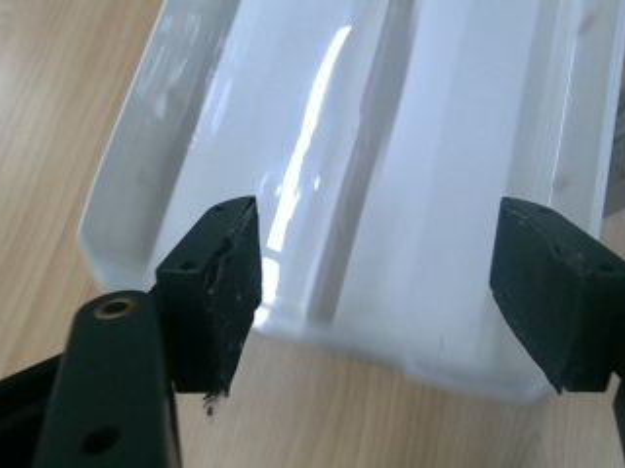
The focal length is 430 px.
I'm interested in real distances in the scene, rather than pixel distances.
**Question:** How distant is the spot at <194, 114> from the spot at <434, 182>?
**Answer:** Going straight from the spot at <434, 182> to the spot at <194, 114> covers 16.7cm.

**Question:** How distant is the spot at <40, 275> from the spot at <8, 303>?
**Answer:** Going straight from the spot at <8, 303> to the spot at <40, 275> covers 2.7cm.

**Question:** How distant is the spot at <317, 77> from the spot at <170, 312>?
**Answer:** Going straight from the spot at <170, 312> to the spot at <317, 77> covers 24.1cm.

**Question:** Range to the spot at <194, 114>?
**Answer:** The camera sees the spot at <194, 114> at a depth of 29.5cm.

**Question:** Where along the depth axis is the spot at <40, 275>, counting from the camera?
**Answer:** From the lens, the spot at <40, 275> is about 30.9cm away.

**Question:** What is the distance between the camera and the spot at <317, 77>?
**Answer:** The spot at <317, 77> has a depth from the camera of 28.5cm.

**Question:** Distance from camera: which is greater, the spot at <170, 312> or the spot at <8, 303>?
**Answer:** In this photo, of the spot at <170, 312> and the spot at <8, 303>, the more distant one is the spot at <8, 303>.

